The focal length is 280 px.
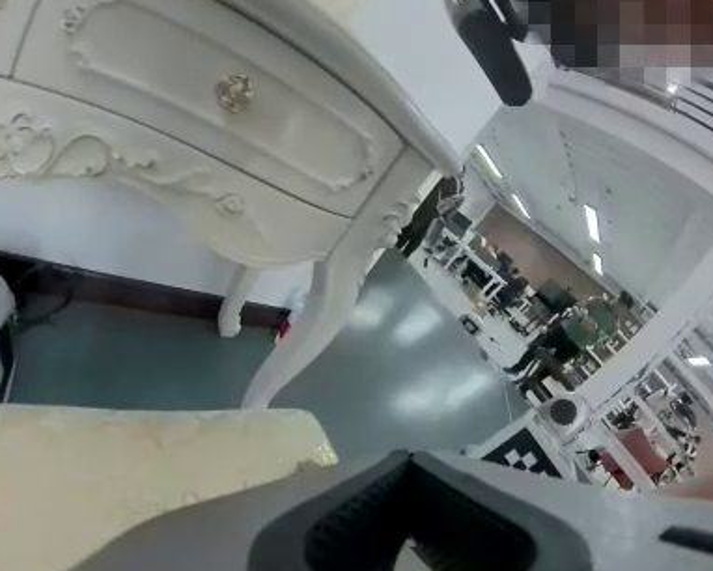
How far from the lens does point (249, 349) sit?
34.73 inches

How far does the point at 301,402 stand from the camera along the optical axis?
2.785ft

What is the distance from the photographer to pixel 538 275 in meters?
5.010

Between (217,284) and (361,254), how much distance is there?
0.590 metres

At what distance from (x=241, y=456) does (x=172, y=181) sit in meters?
0.258

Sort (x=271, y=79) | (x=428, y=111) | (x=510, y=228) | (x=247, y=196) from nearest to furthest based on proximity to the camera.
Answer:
(x=271, y=79)
(x=247, y=196)
(x=428, y=111)
(x=510, y=228)

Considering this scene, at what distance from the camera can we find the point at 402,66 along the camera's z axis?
1.944 ft

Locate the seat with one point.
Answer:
(112, 471)

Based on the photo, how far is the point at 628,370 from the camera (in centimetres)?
139.8

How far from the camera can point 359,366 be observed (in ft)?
3.803

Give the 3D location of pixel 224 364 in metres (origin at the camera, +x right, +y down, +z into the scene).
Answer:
(-0.388, 0.221, 0.788)

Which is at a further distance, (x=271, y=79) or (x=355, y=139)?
(x=355, y=139)

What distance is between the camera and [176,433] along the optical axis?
0.691 feet

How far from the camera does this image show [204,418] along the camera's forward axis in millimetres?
239

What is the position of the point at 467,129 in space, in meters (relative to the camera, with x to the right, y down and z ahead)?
(0.331, -0.505, 0.801)

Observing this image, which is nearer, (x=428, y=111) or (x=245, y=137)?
(x=245, y=137)

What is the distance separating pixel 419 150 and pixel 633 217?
14.602 ft

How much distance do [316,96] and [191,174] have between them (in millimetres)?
132
